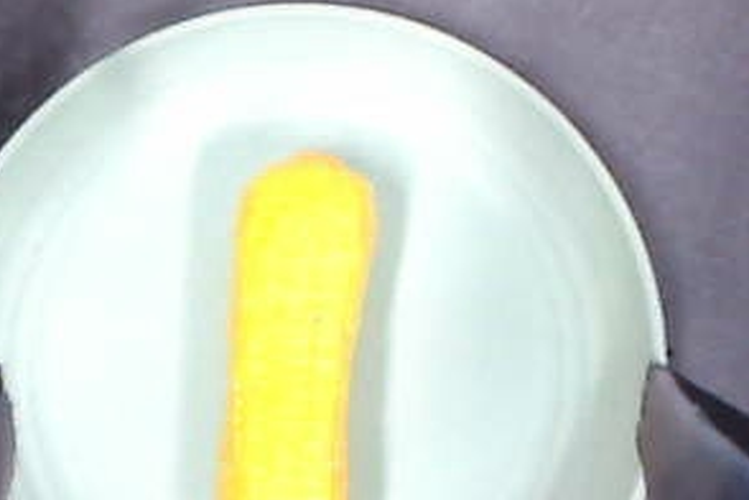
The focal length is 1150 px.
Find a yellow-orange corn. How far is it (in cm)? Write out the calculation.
Position in the image: (296, 409)
Opposite edges: (226, 412), (348, 423)
Size in the image = √((348 - 226)² + (423 - 412)²) = 122 px
True size ≈ 3.1 cm
Depth = focal length · true size / size in the image = 1150 · 3.1 / 122 = 29.2 cm
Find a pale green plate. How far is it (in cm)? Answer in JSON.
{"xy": [67, 215], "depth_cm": 33.6}
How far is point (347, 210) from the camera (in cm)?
30.6
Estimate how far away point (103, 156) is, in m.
0.34
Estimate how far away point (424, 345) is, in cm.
32.9
